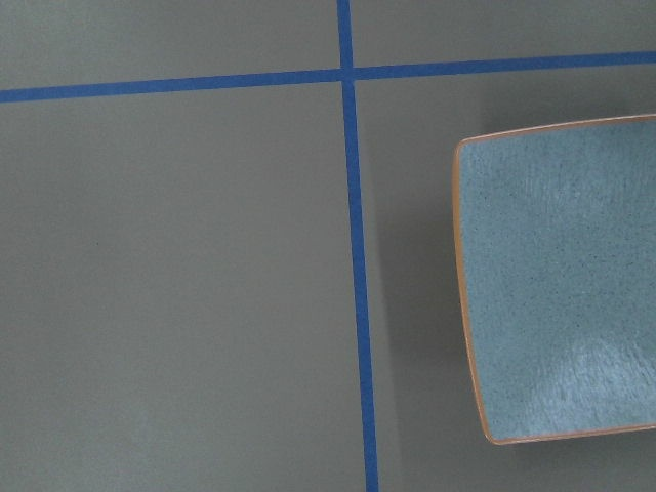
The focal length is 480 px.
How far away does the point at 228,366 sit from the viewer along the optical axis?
0.384m

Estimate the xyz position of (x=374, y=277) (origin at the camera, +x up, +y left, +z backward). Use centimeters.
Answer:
(-2.4, -3.8, -38.5)

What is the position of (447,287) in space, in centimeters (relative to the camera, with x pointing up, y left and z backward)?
(-3.2, -9.6, -38.3)

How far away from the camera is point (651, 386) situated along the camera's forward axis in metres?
0.319

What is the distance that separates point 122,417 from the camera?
1.262ft

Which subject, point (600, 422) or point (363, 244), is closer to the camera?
point (600, 422)

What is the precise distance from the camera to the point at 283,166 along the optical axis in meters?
0.384

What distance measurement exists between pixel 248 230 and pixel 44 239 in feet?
0.543

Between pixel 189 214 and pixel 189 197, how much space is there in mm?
14

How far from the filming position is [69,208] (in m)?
0.384

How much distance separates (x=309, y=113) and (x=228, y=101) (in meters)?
0.066

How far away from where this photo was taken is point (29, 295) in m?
0.384

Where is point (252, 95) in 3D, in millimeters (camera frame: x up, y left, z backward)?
(123, 61, -384)

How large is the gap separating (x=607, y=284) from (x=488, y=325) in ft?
0.290

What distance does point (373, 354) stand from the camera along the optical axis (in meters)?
0.385

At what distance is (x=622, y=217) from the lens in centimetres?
32.7

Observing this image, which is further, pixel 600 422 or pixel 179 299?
pixel 179 299

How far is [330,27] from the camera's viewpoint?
38.3 centimetres

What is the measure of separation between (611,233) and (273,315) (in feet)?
0.835

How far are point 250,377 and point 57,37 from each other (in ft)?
1.041
